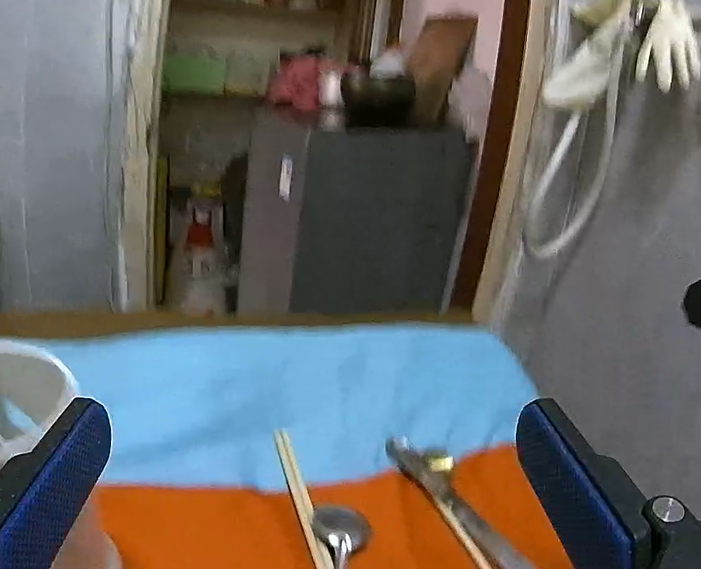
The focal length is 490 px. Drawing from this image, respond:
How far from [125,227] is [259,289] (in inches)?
31.10

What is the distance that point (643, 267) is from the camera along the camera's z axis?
30.87 inches

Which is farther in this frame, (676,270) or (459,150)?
(459,150)

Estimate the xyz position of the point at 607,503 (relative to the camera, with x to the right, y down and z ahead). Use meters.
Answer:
(0.046, 0.038, 0.071)

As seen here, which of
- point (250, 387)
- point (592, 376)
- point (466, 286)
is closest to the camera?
point (250, 387)

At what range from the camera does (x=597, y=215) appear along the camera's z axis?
88.6cm

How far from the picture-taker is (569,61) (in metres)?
0.767

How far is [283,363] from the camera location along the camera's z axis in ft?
1.236

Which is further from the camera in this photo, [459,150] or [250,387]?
[459,150]

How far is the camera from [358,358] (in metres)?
0.402

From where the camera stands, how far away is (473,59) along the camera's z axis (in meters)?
1.307

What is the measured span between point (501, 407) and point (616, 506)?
33.5 cm

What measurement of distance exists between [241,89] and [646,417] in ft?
5.788

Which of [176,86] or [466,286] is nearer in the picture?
[466,286]

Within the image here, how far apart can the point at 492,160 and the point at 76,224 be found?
812 mm

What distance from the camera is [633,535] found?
2.46 inches

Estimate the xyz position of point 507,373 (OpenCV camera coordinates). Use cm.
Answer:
(14.5, 8.3, 43.2)

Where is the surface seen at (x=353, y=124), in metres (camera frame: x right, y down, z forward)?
(0.012, -0.455, 1.344)

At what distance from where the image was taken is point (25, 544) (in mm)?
62

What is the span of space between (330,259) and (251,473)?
981mm

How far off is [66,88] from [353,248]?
2.690 ft

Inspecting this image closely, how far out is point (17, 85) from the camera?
0.548 m

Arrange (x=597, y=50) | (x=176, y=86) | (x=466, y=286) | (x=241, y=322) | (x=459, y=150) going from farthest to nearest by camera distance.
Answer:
1. (x=176, y=86)
2. (x=459, y=150)
3. (x=466, y=286)
4. (x=597, y=50)
5. (x=241, y=322)
